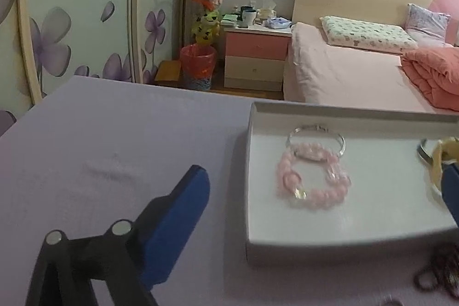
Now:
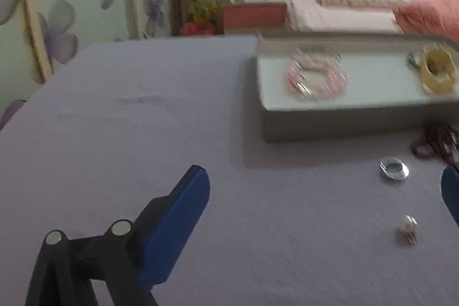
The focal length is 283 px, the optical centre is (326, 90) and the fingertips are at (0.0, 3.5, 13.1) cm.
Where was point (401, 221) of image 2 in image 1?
out of view
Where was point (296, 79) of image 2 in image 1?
[291, 179]
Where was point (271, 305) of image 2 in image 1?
out of view
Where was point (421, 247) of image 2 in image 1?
out of view
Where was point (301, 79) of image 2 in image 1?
[296, 178]
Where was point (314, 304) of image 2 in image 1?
out of view
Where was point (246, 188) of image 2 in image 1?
out of view
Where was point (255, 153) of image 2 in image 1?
[236, 276]
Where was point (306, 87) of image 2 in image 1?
[301, 190]
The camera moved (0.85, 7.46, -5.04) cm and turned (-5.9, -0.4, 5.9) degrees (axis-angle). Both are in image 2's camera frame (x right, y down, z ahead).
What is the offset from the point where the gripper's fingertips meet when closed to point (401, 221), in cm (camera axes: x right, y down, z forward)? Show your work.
In image 1: out of view, so can't triangulate
Estimated depth ≈ 18.4 cm
Right of the camera ≈ 5.4 cm
Down from the camera ≈ 9.5 cm
From the fingertips = (right, down, depth) - fingertips = (5.4, 9.5, 18.4) - (0.0, 3.5, 13.1) = (5.4, 6.0, 5.3) cm
Between the fingers? no
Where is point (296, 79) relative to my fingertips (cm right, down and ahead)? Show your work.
In image 1: (291, 179)
Lens distortion: small
Without the rotation = (291, 179) rotated by (5.9, 0.4, -5.9) degrees = (302, 151)
Shift in y = 151 - 79 = 72 px
Pixels from centre = 151 - 90 = 61 px
Depth = (focal length * move down - pixels from centre * move ahead) / shift = (283 * 7.46 - 61 * (-5.04)) / 72 = (2111.18 - (-307.44)) / 72 = 2418.62 / 72 = 33.6 cm
Right of the camera = (x - centre x) * depth / focal length = (296 - 326) * 33.6 / 283 = -3.6 cm
Down from the camera = (y - centre y) * depth / focal length = (79 - 90) * 33.6 / 283 = -1.3 cm
From the fingertips = (right, down, depth) - fingertips = (-3.6, -1.3, 33.6) - (0.0, 3.5, 13.1) = (-3.6, -4.8, 20.5) cm
Between the fingers? no
